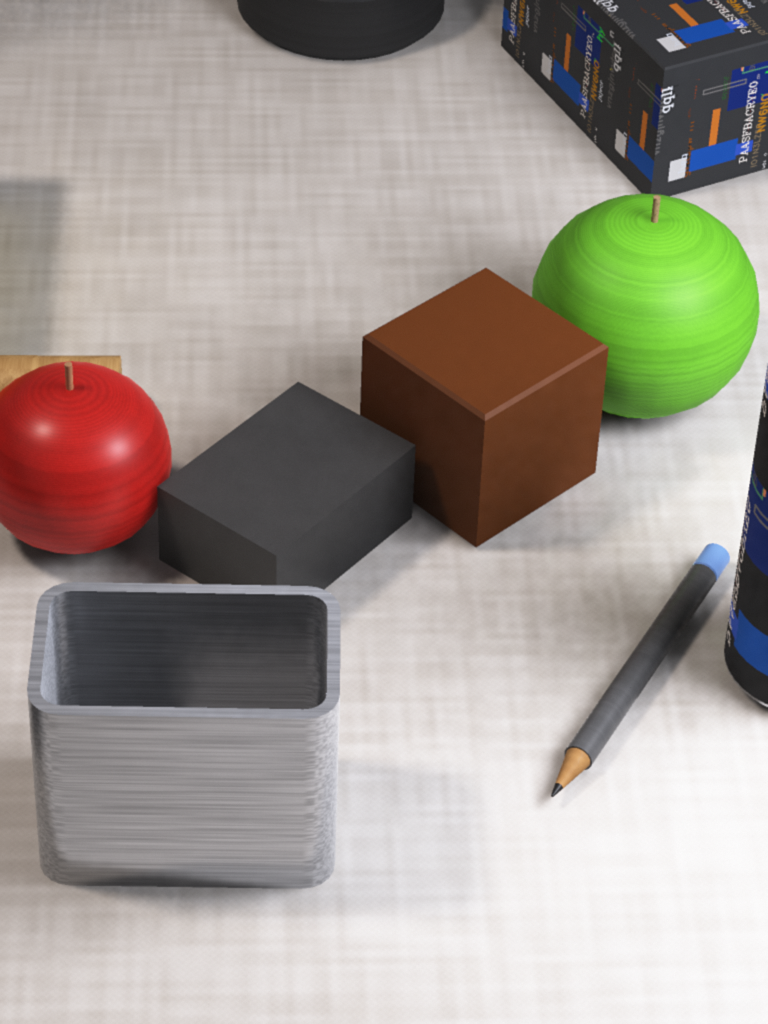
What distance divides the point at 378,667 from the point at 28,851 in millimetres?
136

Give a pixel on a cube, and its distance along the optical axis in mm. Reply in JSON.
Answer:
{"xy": [487, 402], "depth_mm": 960}

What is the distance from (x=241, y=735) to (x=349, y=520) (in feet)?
0.500

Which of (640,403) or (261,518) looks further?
(640,403)

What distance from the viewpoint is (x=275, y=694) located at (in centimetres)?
89.6

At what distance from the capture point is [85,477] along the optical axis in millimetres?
946

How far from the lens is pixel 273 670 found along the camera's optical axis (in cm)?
88.9

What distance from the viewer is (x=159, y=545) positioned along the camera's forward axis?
0.981 metres

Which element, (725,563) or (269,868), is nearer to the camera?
(269,868)

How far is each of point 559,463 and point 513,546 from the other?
0.034 m

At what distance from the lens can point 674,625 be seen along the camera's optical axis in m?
0.957

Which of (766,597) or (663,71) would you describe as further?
(663,71)

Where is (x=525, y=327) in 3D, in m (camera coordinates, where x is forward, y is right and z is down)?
(0.991, 0.049, -0.063)

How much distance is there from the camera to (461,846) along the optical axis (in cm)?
89.3

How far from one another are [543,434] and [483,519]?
3.5 centimetres

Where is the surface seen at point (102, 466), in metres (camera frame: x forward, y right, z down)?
(0.947, -0.092, -0.015)

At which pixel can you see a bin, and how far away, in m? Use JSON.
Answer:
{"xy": [185, 762], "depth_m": 0.841}

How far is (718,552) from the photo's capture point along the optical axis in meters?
0.983

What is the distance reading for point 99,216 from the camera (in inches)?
44.55
